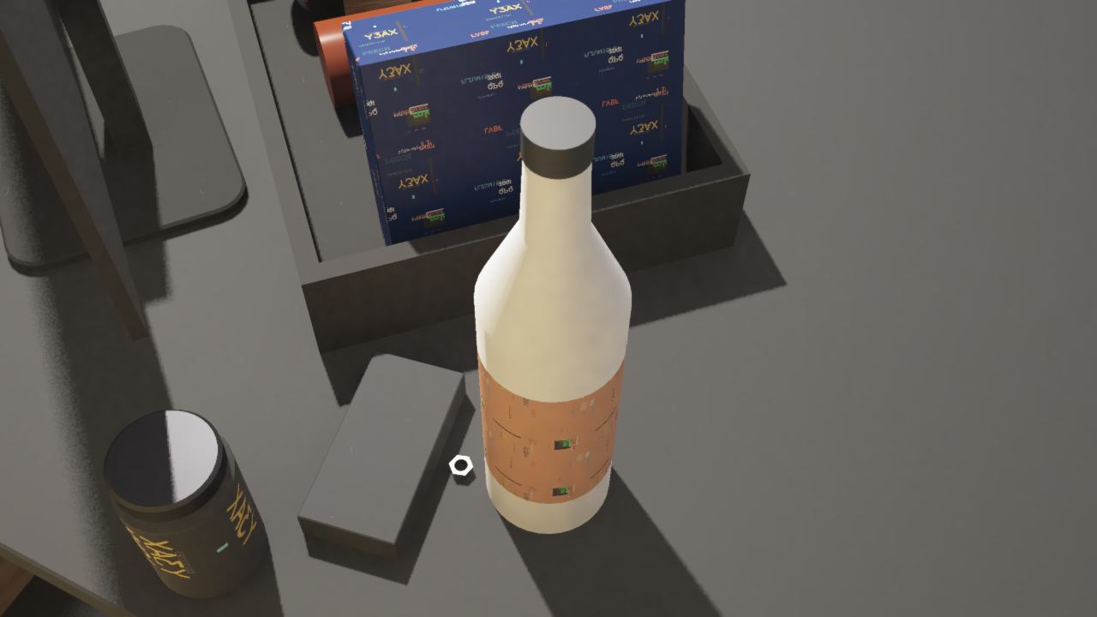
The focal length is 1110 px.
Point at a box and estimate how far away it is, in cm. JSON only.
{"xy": [481, 85], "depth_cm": 67.3}
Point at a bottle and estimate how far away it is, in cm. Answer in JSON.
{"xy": [552, 334], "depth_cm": 50.6}
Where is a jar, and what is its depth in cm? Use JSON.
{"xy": [185, 502], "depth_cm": 55.1}
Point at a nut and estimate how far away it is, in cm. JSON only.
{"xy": [461, 461], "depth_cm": 68.7}
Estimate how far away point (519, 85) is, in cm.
68.2
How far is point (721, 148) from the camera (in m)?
0.750
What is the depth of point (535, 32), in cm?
66.2
